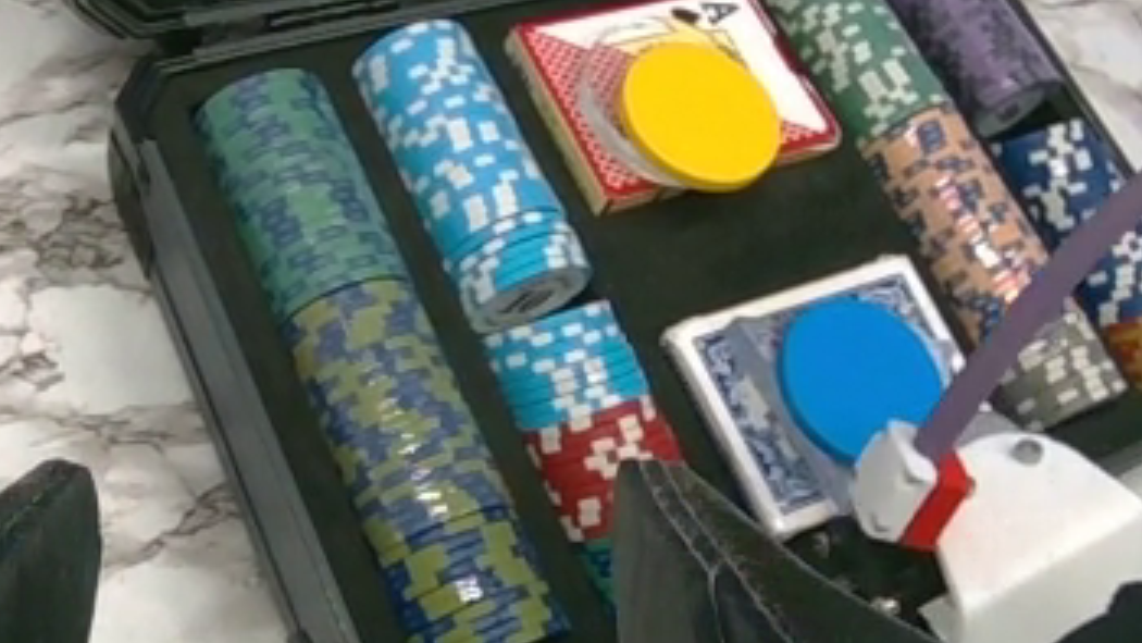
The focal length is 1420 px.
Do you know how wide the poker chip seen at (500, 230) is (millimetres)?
About 35 mm, judging by the image.
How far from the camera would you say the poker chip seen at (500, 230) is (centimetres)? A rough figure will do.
39 cm from the camera.
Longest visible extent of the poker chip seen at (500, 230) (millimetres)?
92 mm or so.
